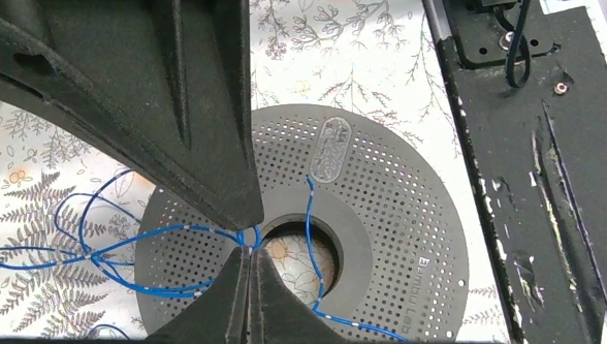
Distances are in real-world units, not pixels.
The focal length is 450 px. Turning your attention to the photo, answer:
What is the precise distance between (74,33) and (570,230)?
0.35 meters

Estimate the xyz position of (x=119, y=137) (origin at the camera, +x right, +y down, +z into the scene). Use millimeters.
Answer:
(-49, -9, 115)

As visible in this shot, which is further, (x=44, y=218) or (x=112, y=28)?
(x=44, y=218)

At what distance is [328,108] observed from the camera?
0.961 feet

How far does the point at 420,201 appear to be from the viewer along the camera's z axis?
27.6 cm

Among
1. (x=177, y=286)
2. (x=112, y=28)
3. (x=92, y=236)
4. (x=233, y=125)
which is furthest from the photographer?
(x=92, y=236)

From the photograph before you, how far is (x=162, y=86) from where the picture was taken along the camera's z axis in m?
0.12

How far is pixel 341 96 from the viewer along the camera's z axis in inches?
14.54

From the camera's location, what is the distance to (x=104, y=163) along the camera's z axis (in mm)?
349

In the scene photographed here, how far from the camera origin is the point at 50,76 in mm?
99

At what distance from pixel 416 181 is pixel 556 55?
0.19 m

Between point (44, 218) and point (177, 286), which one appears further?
point (44, 218)

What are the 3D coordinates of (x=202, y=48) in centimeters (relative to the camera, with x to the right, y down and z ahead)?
(-3.1, -3.7, 13.5)

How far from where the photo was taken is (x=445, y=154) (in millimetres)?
356

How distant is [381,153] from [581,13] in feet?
0.77

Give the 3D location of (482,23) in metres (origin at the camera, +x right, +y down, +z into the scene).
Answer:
(0.142, -0.119, 0.379)

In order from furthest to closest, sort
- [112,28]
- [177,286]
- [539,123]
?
[539,123], [177,286], [112,28]

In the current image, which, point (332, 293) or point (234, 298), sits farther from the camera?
point (332, 293)

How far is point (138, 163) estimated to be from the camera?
125mm

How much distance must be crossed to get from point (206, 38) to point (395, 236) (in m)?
0.18

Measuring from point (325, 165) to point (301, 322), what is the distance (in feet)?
0.66

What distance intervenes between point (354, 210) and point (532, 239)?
0.496 ft

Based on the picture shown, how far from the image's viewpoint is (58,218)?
33.5cm
